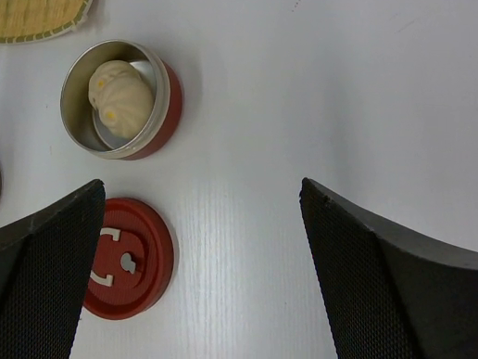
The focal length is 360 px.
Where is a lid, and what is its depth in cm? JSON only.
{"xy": [133, 263], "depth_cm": 33.8}
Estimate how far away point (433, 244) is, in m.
0.082
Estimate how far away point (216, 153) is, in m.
0.351
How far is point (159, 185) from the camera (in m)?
0.367
